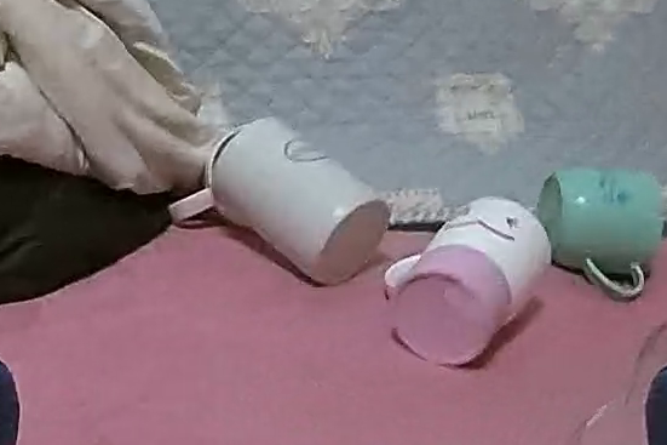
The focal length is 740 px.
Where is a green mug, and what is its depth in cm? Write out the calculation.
Position in the image: (603, 217)
Opposite edges: (582, 270), (616, 170)
Size in pixels = sqrt((616 - 582)**2 + (270 - 170)**2) = 106 px
Physical size ~ 8.6 cm
Depth = focal length * physical size / size in pixels = 740 * 8.6 / 106 = 60.0 cm
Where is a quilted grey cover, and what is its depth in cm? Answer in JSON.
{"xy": [467, 27], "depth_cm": 75.3}
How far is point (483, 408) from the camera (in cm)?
37.8
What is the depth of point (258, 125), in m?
0.545
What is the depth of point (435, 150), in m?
0.728
